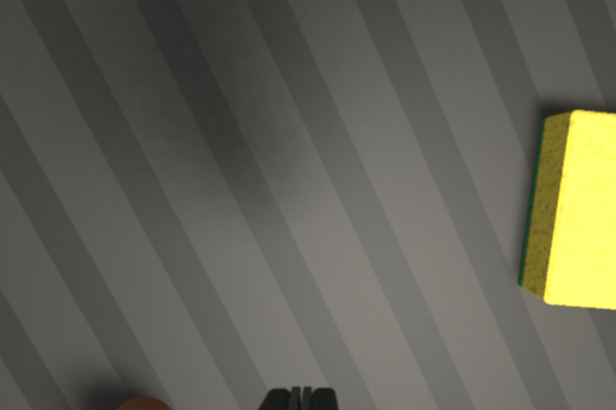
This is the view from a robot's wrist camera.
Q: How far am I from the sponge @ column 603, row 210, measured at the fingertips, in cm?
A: Around 20.6 centimetres, I'd say.
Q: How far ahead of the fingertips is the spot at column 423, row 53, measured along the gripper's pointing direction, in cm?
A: Estimated 16.1 centimetres.
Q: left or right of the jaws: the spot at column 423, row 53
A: right
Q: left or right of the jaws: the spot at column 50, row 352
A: Left!
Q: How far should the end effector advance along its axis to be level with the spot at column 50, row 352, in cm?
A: Around 15.1 centimetres to go.
